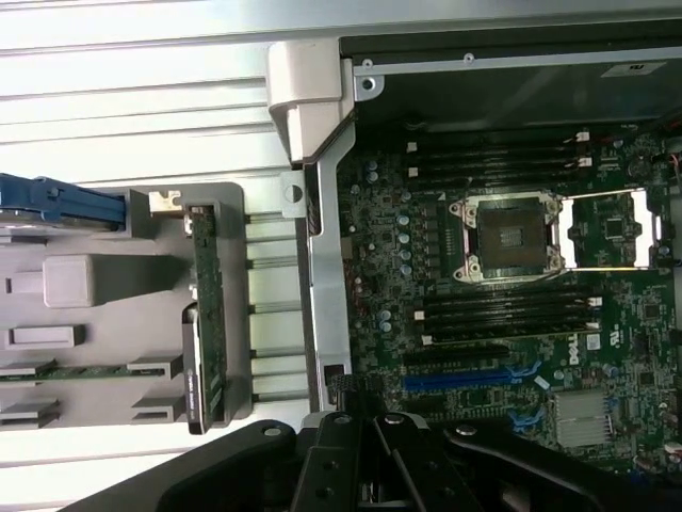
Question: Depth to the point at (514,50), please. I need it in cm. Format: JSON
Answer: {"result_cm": 20.4}

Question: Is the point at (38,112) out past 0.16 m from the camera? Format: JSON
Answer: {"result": true}

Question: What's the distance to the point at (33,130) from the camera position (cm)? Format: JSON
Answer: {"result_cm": 36.7}

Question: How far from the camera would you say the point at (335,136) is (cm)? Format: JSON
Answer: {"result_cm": 21.3}

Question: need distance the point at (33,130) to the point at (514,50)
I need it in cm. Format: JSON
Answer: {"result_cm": 39.2}

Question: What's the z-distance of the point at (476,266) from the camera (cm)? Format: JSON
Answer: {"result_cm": 34.9}

